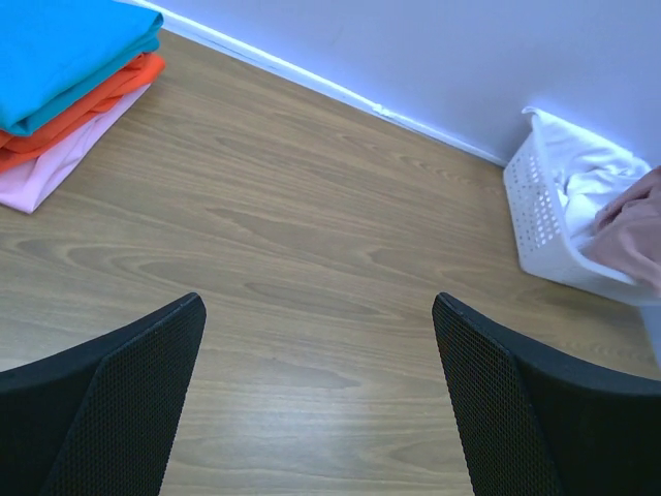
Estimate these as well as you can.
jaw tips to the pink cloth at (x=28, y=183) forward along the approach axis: 17.4 centimetres.
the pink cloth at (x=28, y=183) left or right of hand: Left.
